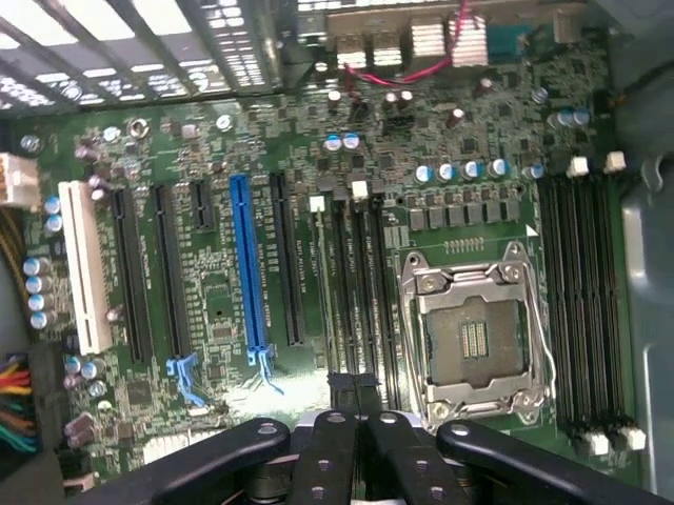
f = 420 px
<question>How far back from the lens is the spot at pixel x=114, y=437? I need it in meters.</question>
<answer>0.221 m.</answer>
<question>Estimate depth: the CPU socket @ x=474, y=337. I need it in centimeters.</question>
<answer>22.5 cm.</answer>
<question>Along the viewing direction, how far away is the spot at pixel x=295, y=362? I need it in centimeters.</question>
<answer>22.4 cm.</answer>
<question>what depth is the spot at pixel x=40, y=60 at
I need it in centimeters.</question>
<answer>16.0 cm.</answer>
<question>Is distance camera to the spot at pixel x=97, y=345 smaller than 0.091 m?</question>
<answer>No.</answer>
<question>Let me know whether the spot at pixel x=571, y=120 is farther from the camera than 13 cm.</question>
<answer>Yes.</answer>
